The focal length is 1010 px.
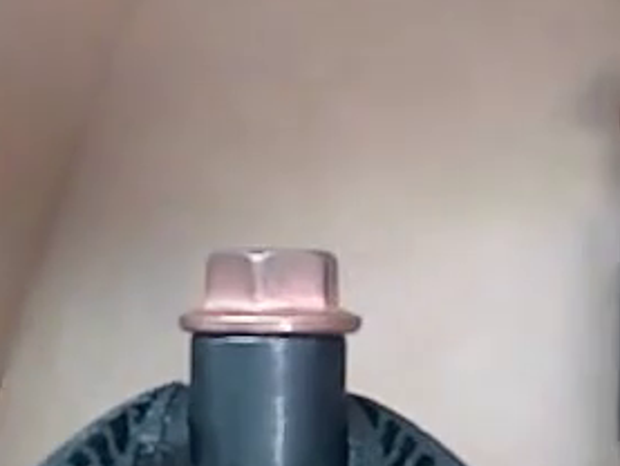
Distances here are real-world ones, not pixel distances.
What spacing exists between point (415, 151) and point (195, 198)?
0.050 m

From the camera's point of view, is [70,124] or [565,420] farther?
[70,124]

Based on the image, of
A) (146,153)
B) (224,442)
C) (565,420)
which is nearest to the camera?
(224,442)

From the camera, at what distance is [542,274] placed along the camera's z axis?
0.193 m

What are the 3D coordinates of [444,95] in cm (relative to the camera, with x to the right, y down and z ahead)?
(2.8, -2.9, 21.2)

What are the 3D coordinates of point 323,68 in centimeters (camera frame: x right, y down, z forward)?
(0.3, -3.6, 22.4)

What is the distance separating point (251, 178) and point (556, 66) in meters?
0.068

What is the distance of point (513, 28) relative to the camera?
0.692 feet

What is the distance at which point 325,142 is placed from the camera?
8.61 inches

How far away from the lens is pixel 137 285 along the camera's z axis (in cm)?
22.4

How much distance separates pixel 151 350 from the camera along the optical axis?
0.218 metres

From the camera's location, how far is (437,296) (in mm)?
199

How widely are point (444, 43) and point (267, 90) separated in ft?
0.133

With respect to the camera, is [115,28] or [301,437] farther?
[115,28]

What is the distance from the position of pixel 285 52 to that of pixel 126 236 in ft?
0.180

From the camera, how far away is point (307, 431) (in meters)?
0.120

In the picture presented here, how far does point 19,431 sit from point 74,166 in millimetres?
63

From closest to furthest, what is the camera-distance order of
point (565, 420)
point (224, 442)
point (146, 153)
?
point (224, 442), point (565, 420), point (146, 153)

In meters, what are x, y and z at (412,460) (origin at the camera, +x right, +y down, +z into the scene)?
(0.012, 0.026, 0.116)

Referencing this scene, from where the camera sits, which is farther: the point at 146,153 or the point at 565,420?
the point at 146,153

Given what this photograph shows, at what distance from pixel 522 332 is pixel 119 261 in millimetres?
91

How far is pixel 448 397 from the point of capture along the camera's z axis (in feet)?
0.631

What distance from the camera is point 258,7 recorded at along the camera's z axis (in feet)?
0.773
